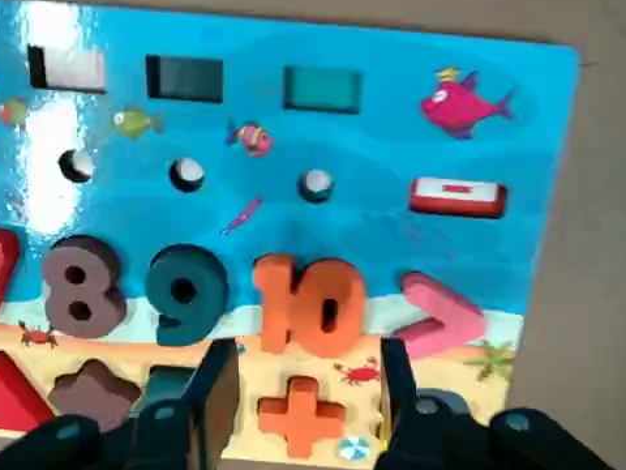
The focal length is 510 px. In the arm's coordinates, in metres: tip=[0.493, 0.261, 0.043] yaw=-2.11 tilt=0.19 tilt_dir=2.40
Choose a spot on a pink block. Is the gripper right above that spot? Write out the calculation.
Pink block: at (455, 323)
Going straight down, the gripper lands at: (321, 293)
Offset right in the picture ≈ 0.051 m
Offset up in the picture ≈ -0.011 m
Picture right, in the arm's axes = (cos(yaw), sin(yaw)) = (cos(-2.11), sin(-2.11)) = (-0.513, -0.858)
Picture up, in the arm's axes = (-sin(yaw), cos(yaw)) = (0.858, -0.513)
Move = offset right × picture right + offset up × picture up = 0.051 × (-0.513, -0.858) + (-0.011) × (0.858, -0.513) = (-0.036, -0.038) m
New position = tip + move = (0.493, 0.261) + (-0.036, -0.038) = (0.457, 0.223) m
Length of the move = √((-0.036)² + (-0.038)²) = 0.052 m
Lined up (within 0.02 m)? 0.052 ≥ 0.02, so no
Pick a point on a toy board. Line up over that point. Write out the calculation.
Toy board: at (157, 184)
Going straight down, the gripper lands at: (321, 293)
Offset right in the picture ≈ -0.062 m
Offset up in the picture ≈ 0.041 m
Picture right, in the arm's axes = (cos(yaw), sin(yaw)) = (cos(-2.11), sin(-2.11)) = (-0.513, -0.858)
Picture up, in the arm's axes = (-sin(yaw), cos(yaw)) = (0.858, -0.513)
Move = offset right × picture right + offset up × picture up = -0.062 × (-0.513, -0.858) + 0.041 × (0.858, -0.513) = (0.067, 0.032) m
New position = tip + move = (0.493, 0.261) + (0.067, 0.032) = (0.560, 0.293) m
Length of the move = √(0.067² + 0.032²) = 0.074 m
Lined up before the move (within 0.02 m)? 0.074 ≥ 0.02, so no
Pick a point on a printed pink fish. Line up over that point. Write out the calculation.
Printed pink fish: at (254, 139)
Going straight down, the gripper lands at: (321, 293)
Offset right in the picture ≈ -0.024 m
Offset up in the picture ≈ 0.059 m
Picture right, in the arm's axes = (cos(yaw), sin(yaw)) = (cos(-2.11), sin(-2.11)) = (-0.513, -0.858)
Picture up, in the arm's axes = (-sin(yaw), cos(yaw)) = (0.858, -0.513)
Move = offset right × picture right + offset up × picture up = -0.024 × (-0.513, -0.858) + 0.059 × (0.858, -0.513) = (0.063, -0.010) m
New position = tip + move = (0.493, 0.261) + (0.063, -0.010) = (0.556, 0.251) m
Length of the move = √(0.063² + (-0.010)²) = 0.064 m
Lined up before the move (within 0.02 m)? 0.064 ≥ 0.02, so no
